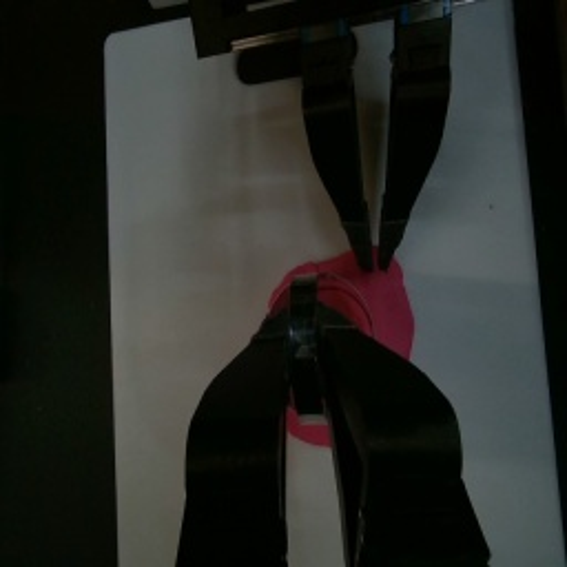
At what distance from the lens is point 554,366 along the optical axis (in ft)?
0.668

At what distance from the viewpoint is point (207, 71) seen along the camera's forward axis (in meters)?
0.246

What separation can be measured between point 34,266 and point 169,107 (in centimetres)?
13.5

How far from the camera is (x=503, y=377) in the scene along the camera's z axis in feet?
0.680

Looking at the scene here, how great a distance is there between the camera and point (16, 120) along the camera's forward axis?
0.871 ft

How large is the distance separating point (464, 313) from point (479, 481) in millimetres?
76

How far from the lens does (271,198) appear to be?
23.4 cm

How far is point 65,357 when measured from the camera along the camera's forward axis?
24.8 centimetres

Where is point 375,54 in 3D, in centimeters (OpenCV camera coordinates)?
(6.3, -11.6, 23.1)

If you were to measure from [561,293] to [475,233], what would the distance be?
0.182 feet

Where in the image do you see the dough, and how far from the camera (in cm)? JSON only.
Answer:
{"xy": [382, 311], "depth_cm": 21.1}

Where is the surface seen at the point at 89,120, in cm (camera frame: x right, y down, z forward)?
(-14.3, -9.2, 25.7)

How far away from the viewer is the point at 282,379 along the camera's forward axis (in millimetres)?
88

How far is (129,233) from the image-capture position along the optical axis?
247 millimetres

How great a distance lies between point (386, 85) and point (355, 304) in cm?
11.3
